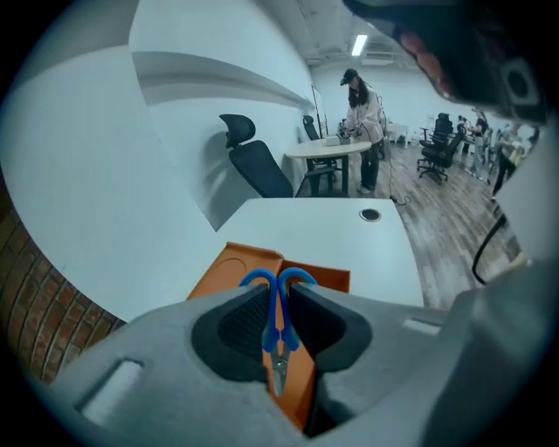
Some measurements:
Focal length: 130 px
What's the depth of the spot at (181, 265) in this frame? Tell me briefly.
I'd estimate 356 millimetres.

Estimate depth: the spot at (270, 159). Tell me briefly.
896 millimetres or so.

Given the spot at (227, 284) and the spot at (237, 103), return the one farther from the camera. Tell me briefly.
The spot at (237, 103), by depth.

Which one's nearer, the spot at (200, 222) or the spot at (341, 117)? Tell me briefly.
the spot at (200, 222)

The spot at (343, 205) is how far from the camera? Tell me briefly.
That's 414 millimetres.

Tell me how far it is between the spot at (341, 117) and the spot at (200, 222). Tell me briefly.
approx 5049 millimetres

